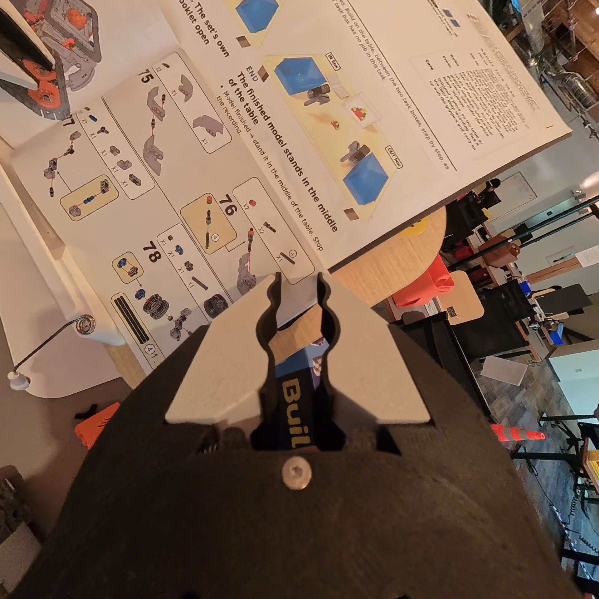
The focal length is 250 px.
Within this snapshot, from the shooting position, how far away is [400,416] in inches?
2.51

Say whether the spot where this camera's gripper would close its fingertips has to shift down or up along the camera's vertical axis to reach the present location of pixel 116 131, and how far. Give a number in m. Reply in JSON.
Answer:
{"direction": "up", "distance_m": 0.088}

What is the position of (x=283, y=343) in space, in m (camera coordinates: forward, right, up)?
(0.160, -0.010, -0.028)

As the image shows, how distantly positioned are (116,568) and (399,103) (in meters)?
0.230

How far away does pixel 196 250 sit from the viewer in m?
0.155

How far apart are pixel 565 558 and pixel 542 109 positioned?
5052 millimetres

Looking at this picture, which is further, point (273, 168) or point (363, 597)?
point (273, 168)

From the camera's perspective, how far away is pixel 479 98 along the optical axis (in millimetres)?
182

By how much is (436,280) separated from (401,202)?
1602 millimetres

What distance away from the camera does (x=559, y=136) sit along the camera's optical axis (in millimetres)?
203

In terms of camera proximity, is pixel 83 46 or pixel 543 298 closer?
pixel 83 46

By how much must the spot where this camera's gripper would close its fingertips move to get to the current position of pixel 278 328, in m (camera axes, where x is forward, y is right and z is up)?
(0.003, -0.014, -0.033)

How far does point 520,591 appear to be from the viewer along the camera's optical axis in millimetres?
37

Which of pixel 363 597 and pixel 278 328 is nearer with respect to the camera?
pixel 363 597

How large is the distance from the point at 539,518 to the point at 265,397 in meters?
4.766

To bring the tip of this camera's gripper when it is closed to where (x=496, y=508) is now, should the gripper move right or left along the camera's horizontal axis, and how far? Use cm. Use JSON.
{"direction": "right", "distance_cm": 3.7}

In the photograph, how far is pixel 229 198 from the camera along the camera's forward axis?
6.14 inches

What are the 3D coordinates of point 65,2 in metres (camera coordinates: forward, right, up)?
(0.147, -0.137, 0.174)

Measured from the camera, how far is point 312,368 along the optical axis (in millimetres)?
164

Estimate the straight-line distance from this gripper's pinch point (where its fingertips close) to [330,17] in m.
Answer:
0.171

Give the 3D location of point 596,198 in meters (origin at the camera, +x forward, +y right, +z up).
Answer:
(2.018, 2.381, 0.810)

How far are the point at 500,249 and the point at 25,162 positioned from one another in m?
4.096

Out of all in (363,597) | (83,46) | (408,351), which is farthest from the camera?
(83,46)

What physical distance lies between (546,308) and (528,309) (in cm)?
86.1

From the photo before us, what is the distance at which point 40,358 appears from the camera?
0.250 m

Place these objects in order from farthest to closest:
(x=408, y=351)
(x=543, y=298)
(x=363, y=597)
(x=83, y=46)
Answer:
(x=543, y=298), (x=83, y=46), (x=408, y=351), (x=363, y=597)

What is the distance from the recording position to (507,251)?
312.3cm
